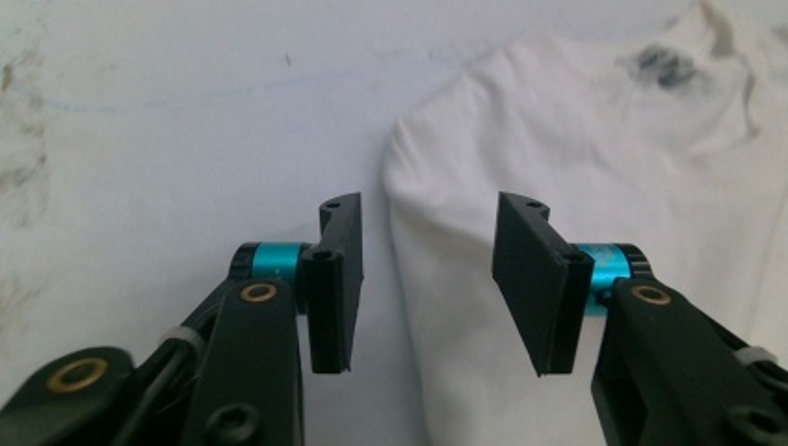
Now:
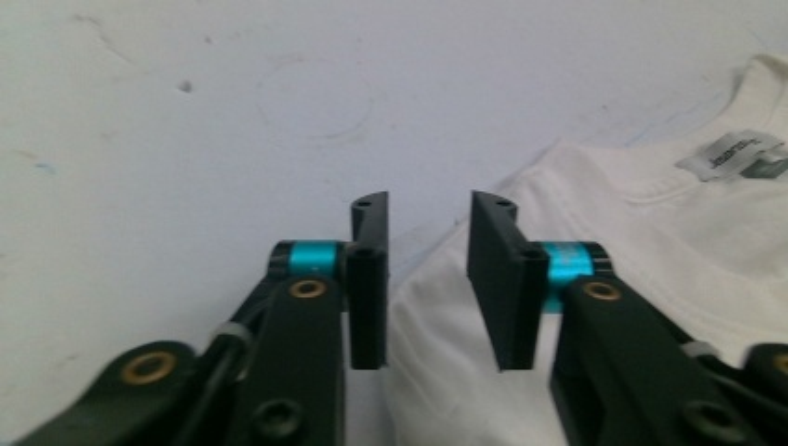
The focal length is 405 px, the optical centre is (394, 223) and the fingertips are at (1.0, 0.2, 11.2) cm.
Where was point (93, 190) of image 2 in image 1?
out of view
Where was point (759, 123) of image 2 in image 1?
[682, 49]
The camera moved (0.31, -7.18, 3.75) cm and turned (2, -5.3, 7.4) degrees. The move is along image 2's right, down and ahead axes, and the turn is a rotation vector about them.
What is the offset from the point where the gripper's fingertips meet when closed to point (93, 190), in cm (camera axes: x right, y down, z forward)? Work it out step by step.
In image 1: out of view, so can't triangulate
Depth by eye: about 13.9 cm
Right of the camera = (x - centre x) * depth / focal length = (93 - 394) * 13.9 / 405 = -10.3 cm
Down from the camera = (y - centre y) * depth / focal length = (190 - 223) * 13.9 / 405 = -1.1 cm
From the fingertips = (right, down, depth) - fingertips = (-10.3, -1.1, 13.9) - (1.0, 0.2, 11.2) = (-11.3, -1.3, 2.7) cm
Would closing now pinch that exact spot? no
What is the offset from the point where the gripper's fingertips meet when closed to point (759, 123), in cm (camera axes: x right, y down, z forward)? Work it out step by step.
In image 1: (682, 49)
Lens distortion: small
Corrected for the turn = (682, 49) rotated by (-2, 5.3, -7.4) degrees = (711, 14)
Parallax in y = 14 - 123 = -109 px
Pixels from centre = 14 - 223 = -209 px
Depth = (focal length * move down - pixels from centre * move ahead) / parallax = (405 * (-7.18) - (-209) * 3.75) / (-109) = (-2907.9 - (-783.75)) / (-109) = -2124.15 / (-109) = 19.5 cm
Right of the camera: about 17.8 cm
Down from the camera: about -4.8 cm
From the fingertips = (right, down, depth) - fingertips = (17.8, -4.8, 19.5) - (1.0, 0.2, 11.2) = (16.8, -5.0, 8.3) cm
Would closing now pinch that exact spot? no
